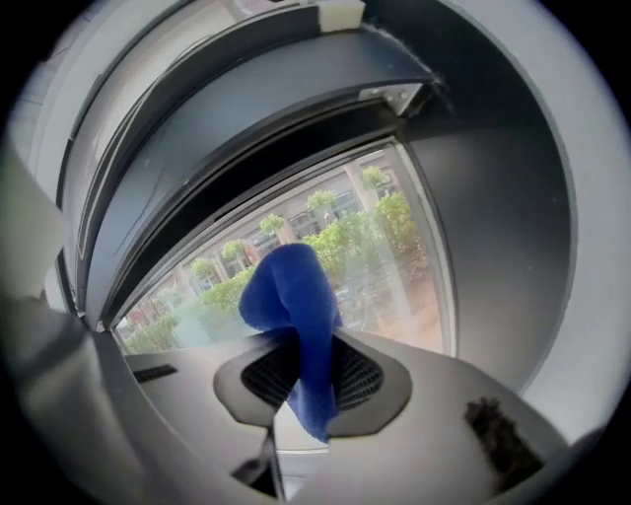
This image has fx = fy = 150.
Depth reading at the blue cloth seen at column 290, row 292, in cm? about 9.5 centimetres
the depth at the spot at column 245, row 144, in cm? about 6.7 centimetres
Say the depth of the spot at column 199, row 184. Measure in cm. about 7.6 centimetres
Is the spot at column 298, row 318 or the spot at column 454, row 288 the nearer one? the spot at column 298, row 318
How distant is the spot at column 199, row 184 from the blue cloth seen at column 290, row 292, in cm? about 9.3 centimetres
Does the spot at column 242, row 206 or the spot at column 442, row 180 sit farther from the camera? the spot at column 242, row 206
